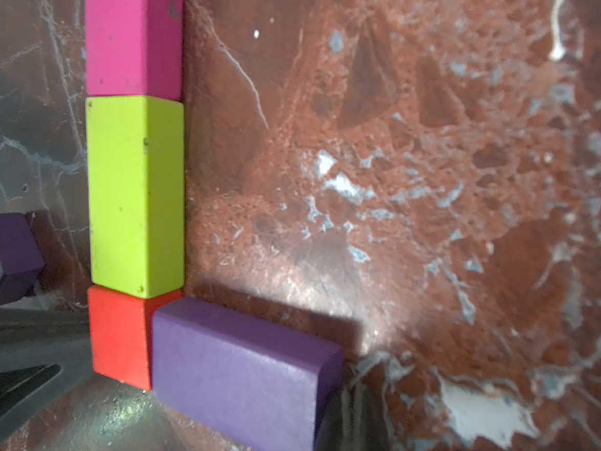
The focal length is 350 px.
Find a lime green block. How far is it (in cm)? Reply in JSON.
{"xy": [133, 125], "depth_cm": 10.6}
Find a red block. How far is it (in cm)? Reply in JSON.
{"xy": [119, 313], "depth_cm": 11.6}
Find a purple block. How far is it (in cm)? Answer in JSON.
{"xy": [253, 377], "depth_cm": 9.4}
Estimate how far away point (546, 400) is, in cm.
7.7
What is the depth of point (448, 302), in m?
0.09
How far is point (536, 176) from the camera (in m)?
0.07
